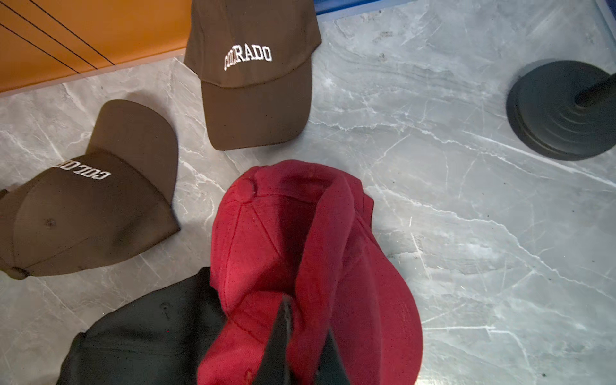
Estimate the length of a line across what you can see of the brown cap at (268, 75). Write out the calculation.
Actual size ≈ 16.7 cm
Edges: (197, 75), (311, 75)
Size in the image = 311 − 197 = 114 px
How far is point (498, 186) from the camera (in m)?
0.255
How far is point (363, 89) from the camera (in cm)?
30.1
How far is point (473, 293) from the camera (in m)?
0.238
